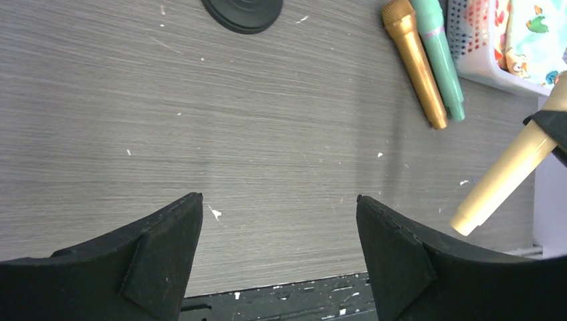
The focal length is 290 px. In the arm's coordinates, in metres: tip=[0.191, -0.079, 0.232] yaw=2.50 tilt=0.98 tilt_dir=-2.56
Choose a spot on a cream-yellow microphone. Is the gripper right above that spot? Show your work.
Cream-yellow microphone: at (532, 146)
Going straight down, the gripper lands at: (197, 180)
Offset right in the image ≈ 0.314 m
Offset up in the image ≈ 0.040 m
Image right, in the arm's axes = (cos(yaw), sin(yaw)) = (cos(2.50), sin(2.50)) = (-0.801, 0.598)
Image up, in the arm's axes = (-sin(yaw), cos(yaw)) = (-0.598, -0.801)
Move = offset right · image right + offset up · image up = 0.314 · (-0.801, 0.598) + 0.040 · (-0.598, -0.801) = (-0.275, 0.156) m
New position = tip + move = (0.191, -0.079) + (-0.275, 0.156) = (-0.084, 0.077) m
Distance to move = √((-0.275)² + 0.156²) = 0.316 m
Lined up (within 0.02 m)? 0.316 ≥ 0.02, so no
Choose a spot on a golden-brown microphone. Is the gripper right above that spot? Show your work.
Golden-brown microphone: at (398, 13)
Going straight down, the gripper lands at: (197, 180)
Offset right in the image ≈ 0.286 m
Offset up in the image ≈ 0.252 m
Image right, in the arm's axes = (cos(yaw), sin(yaw)) = (cos(2.50), sin(2.50)) = (-0.801, 0.598)
Image up, in the arm's axes = (-sin(yaw), cos(yaw)) = (-0.598, -0.801)
Move = offset right · image right + offset up · image up = 0.286 · (-0.801, 0.598) + 0.252 · (-0.598, -0.801) = (-0.380, -0.031) m
New position = tip + move = (0.191, -0.079) + (-0.380, -0.031) = (-0.189, -0.110) m
Distance to move = √((-0.380)² + (-0.031)²) = 0.381 m
Lined up (within 0.02 m)? 0.381 ≥ 0.02, so no
